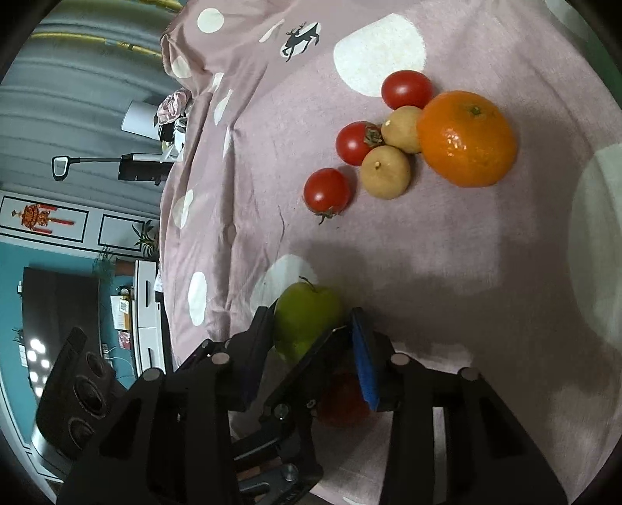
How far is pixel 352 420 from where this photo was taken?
9.4cm

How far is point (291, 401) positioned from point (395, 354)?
46 millimetres

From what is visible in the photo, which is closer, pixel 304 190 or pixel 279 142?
pixel 304 190

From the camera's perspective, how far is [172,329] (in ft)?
1.155

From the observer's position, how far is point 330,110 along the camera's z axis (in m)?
0.149

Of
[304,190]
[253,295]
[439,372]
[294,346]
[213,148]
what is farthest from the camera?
[213,148]

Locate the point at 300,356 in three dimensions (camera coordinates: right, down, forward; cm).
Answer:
(-0.5, 4.8, 10.3)

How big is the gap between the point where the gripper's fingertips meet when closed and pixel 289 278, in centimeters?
4.2

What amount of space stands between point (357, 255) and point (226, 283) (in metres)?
0.114

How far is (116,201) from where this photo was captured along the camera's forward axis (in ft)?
5.073

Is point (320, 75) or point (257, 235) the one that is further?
point (257, 235)

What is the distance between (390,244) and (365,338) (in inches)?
2.02

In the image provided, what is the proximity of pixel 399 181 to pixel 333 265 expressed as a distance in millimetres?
63

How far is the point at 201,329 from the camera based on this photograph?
0.261 metres

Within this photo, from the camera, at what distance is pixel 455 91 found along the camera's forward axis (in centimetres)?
6.6

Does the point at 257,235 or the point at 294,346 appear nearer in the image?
the point at 294,346

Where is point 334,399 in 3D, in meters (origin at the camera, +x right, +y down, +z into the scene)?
(0.011, 0.072, 0.100)

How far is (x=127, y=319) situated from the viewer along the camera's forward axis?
5.097 feet

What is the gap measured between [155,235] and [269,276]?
2.346m

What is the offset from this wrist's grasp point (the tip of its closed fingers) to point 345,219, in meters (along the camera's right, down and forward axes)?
(0.019, -0.056, 0.009)

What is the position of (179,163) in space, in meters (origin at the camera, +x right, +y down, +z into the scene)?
(-0.272, -0.183, 0.407)

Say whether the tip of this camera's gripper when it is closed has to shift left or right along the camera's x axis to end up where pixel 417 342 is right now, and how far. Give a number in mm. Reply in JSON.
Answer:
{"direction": "right", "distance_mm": 48}

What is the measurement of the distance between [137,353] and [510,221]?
2.223 m

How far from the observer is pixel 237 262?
190mm

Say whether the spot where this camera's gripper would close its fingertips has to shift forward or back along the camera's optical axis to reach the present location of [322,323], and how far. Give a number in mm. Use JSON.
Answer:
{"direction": "back", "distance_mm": 26}

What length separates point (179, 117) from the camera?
539 mm

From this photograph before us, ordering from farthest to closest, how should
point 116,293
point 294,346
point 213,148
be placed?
1. point 116,293
2. point 213,148
3. point 294,346
